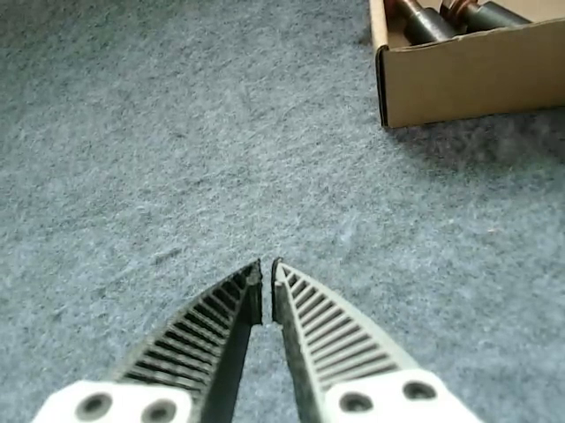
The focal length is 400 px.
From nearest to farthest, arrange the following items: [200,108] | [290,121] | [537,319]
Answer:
1. [537,319]
2. [290,121]
3. [200,108]

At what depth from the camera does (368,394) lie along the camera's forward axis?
0.076 m

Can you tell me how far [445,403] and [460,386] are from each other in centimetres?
8.2

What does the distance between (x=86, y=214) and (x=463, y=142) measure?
0.659 feet

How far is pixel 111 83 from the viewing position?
0.881 ft

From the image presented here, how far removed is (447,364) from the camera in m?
0.147

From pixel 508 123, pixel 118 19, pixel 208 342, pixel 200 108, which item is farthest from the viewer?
pixel 118 19

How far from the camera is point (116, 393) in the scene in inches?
2.94

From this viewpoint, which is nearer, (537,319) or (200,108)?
(537,319)

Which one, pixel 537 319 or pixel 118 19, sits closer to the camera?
pixel 537 319

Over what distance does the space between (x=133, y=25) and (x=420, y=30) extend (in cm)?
20.4

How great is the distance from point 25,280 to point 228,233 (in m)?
0.121

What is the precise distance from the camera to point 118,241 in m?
0.213

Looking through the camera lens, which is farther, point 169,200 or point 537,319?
point 169,200

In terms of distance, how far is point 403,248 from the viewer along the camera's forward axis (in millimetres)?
169

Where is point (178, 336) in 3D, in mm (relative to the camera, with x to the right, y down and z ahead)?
(-25, 30, 95)

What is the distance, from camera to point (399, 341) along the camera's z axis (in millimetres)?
155

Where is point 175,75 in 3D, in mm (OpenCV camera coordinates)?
(-68, -87, 253)

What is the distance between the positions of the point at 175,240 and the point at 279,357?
0.080 m

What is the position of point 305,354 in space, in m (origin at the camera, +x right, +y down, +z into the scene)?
(0.005, 0.033, 0.091)

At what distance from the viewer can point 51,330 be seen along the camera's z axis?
0.202m

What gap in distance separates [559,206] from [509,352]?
61 mm

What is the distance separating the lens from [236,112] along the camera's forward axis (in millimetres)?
226
